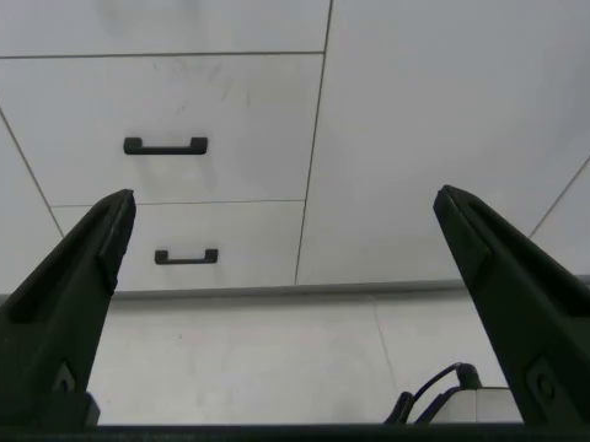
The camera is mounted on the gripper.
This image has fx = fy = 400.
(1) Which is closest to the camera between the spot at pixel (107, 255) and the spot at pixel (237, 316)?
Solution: the spot at pixel (107, 255)
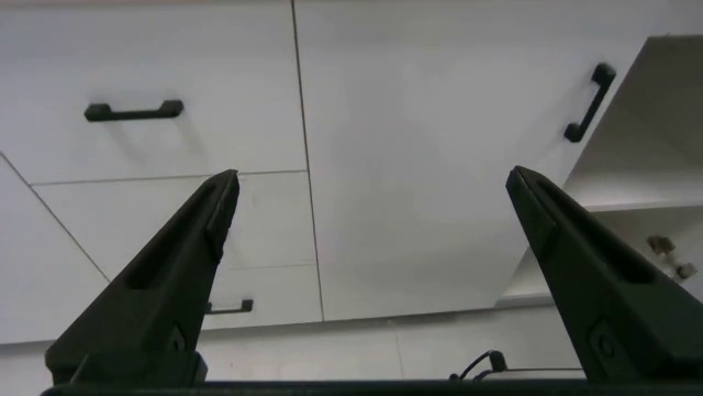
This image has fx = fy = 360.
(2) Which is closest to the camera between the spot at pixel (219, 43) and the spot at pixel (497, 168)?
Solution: the spot at pixel (219, 43)
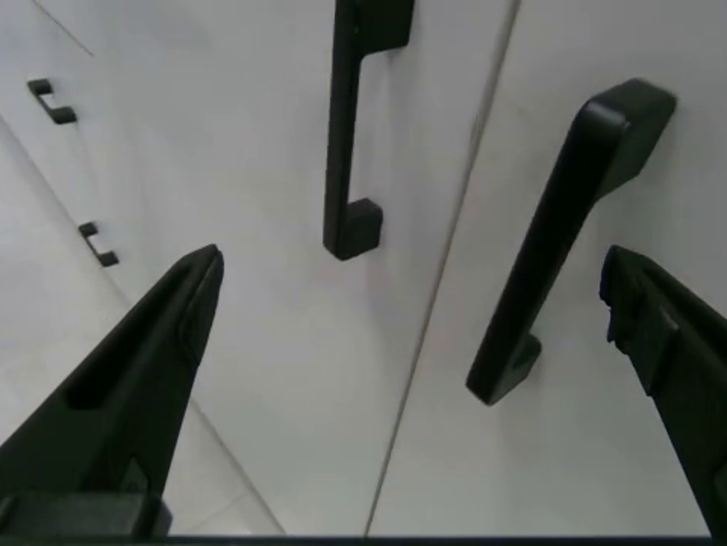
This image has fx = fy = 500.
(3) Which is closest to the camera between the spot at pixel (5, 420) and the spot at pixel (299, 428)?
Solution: the spot at pixel (299, 428)
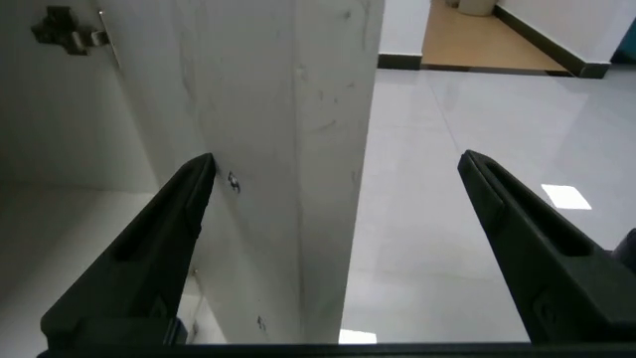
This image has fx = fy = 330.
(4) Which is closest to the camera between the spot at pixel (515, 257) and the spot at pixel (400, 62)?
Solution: the spot at pixel (515, 257)
